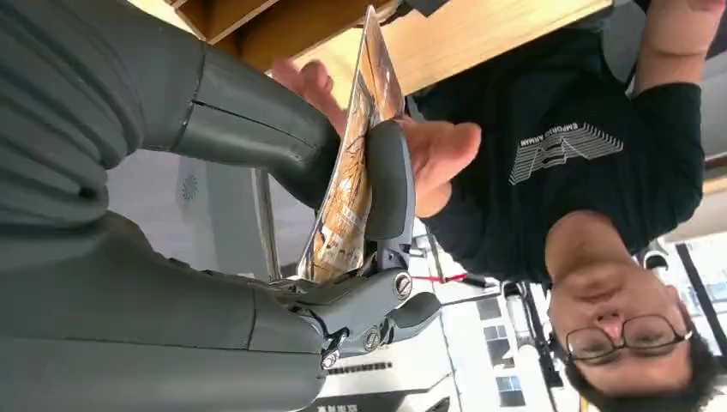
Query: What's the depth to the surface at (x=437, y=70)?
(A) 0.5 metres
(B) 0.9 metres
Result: A
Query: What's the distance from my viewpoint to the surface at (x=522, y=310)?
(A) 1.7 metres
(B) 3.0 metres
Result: A
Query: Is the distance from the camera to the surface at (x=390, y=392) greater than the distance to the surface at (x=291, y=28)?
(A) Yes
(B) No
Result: A
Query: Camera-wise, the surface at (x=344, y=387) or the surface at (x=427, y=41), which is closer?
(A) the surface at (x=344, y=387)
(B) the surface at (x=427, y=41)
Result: B
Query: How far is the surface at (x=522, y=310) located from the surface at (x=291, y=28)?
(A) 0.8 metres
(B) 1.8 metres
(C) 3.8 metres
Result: B
